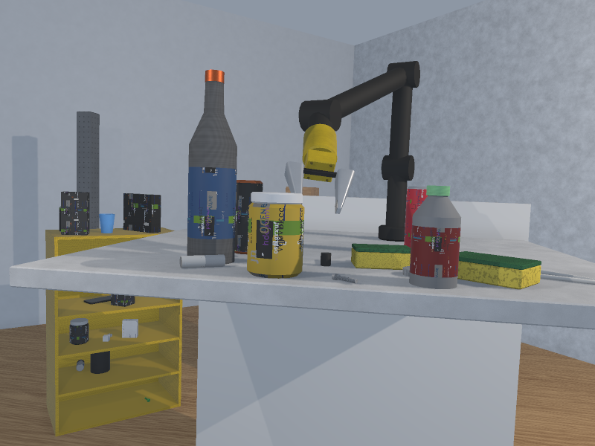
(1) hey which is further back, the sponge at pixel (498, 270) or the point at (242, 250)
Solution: The point at (242, 250)
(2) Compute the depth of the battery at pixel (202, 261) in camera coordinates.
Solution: 0.688 m
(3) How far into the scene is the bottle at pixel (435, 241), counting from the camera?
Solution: 0.597 m
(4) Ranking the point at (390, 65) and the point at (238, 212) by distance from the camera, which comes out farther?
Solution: The point at (390, 65)
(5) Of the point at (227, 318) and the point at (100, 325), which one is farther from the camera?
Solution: The point at (100, 325)
